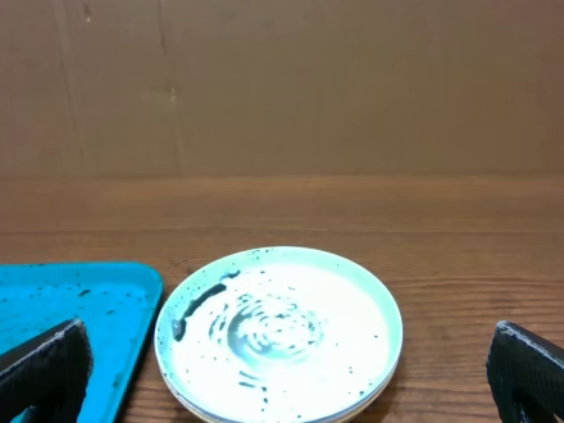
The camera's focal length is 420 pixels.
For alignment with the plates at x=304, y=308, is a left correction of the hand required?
no
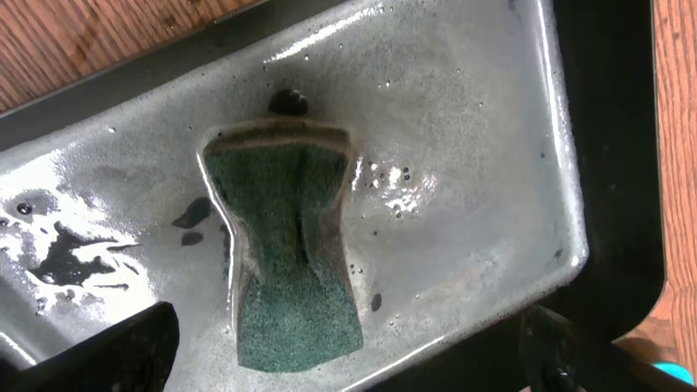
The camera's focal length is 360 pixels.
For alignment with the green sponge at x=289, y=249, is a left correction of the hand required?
yes
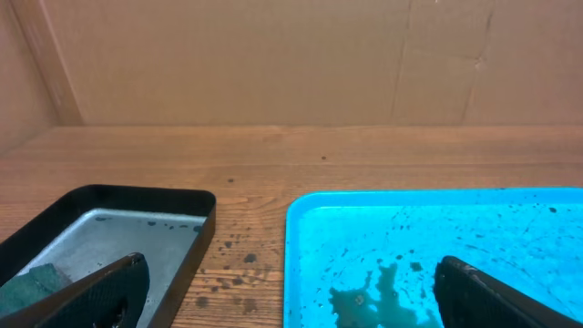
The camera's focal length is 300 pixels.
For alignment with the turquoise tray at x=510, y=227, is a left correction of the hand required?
no
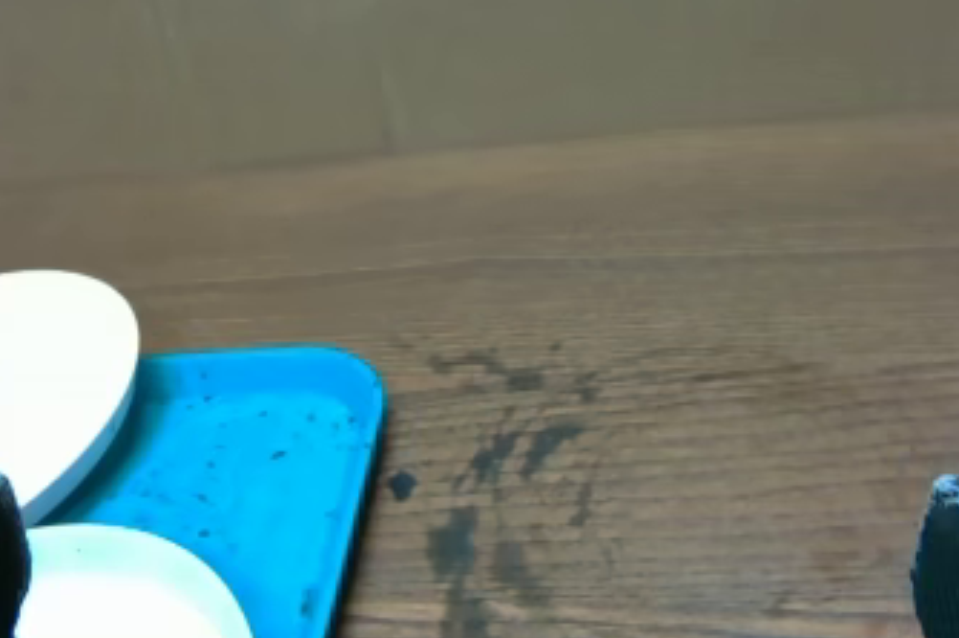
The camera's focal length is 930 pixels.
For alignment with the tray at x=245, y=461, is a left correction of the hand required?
yes
